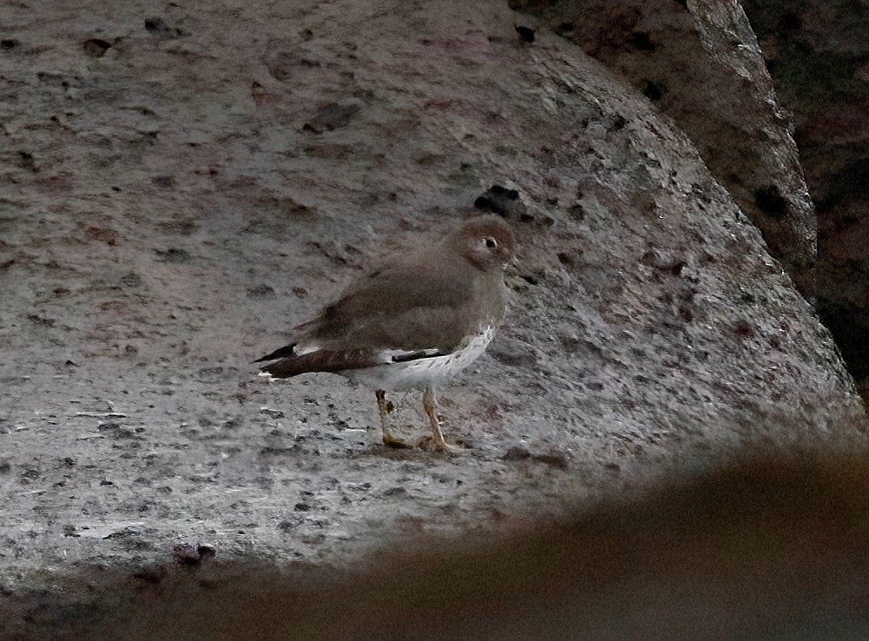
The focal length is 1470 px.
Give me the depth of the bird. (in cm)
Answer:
I'd say 115 centimeters.
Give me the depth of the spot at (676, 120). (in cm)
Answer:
I'd say 123 centimeters.
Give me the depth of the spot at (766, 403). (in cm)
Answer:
I'd say 128 centimeters.
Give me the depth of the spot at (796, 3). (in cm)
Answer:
I'd say 118 centimeters.
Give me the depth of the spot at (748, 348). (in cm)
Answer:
I'd say 127 centimeters.
